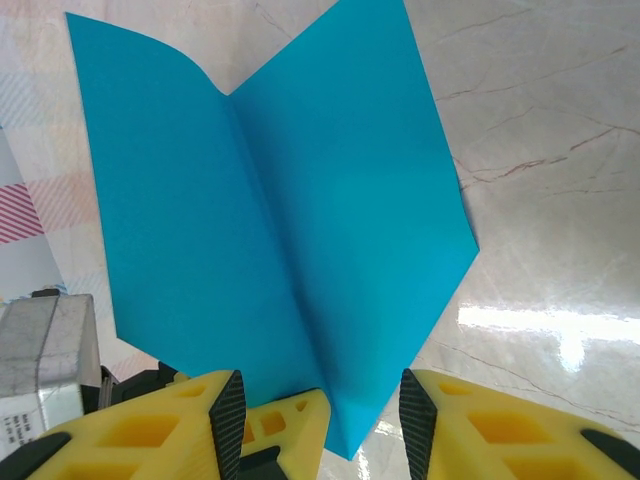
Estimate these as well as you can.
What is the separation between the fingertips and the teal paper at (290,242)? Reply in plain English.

Straight-line range from the fingertips to the teal paper at (290,242): 0.093 m.

